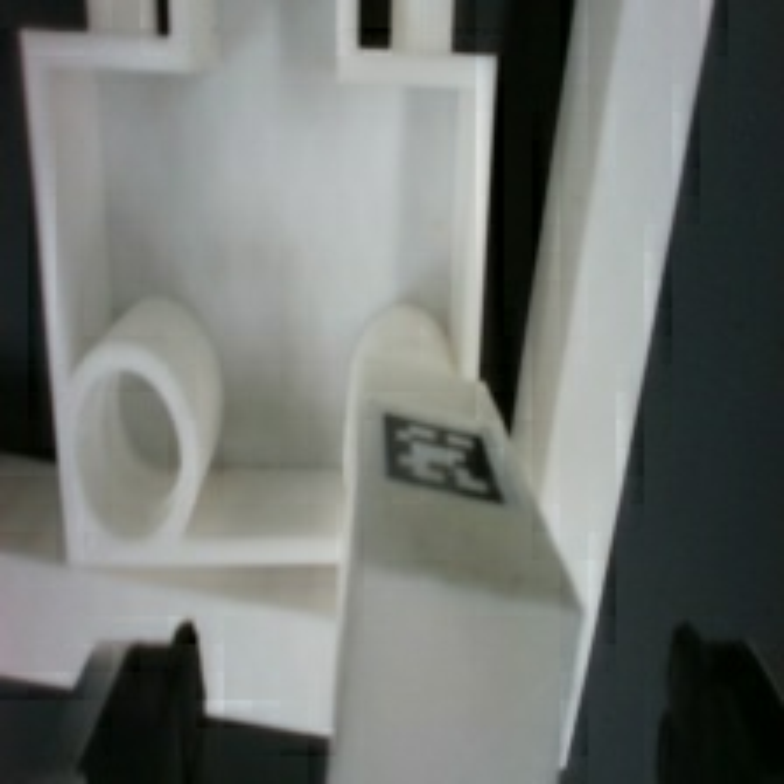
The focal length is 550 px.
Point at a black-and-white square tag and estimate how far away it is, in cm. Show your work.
Pixel: (418, 453)
Edge pixels: (386, 446), (492, 470)
Size in the image = √((492 − 386)² + (470 − 446)²) = 109 px
Actual size ≈ 1.9 cm
Distance = focal length × actual size ÷ size in the image = 550 × 1.9 ÷ 109 = 9.6 cm
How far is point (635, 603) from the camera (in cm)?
18.4
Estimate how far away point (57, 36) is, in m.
0.12
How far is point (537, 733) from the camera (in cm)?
7.5
